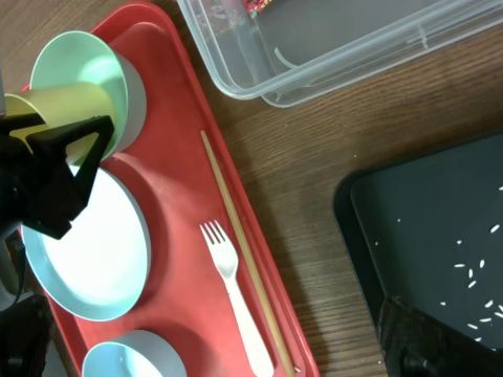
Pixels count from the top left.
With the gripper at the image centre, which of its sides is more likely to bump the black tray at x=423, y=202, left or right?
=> right
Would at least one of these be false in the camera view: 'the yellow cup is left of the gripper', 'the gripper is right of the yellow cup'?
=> no
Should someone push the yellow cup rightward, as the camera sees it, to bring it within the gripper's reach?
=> yes
